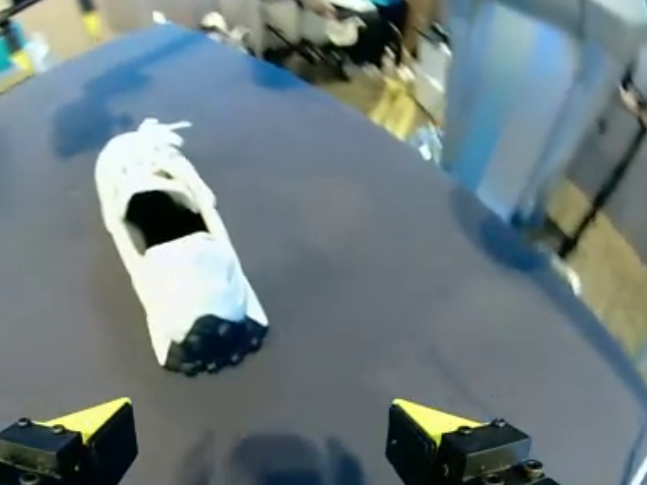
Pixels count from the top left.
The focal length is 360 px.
* **d(the sneaker near (x=174, y=255), point (x=413, y=437)):** 6in
* **d(point (x=322, y=261), point (x=432, y=172)):** 8in
* **d(point (x=81, y=374), point (x=74, y=443)):** 9in
* **d(point (x=319, y=41), point (x=9, y=154)):** 75in
* **farther target (the sneaker near (x=174, y=255), point (x=413, y=437)):** the sneaker near (x=174, y=255)
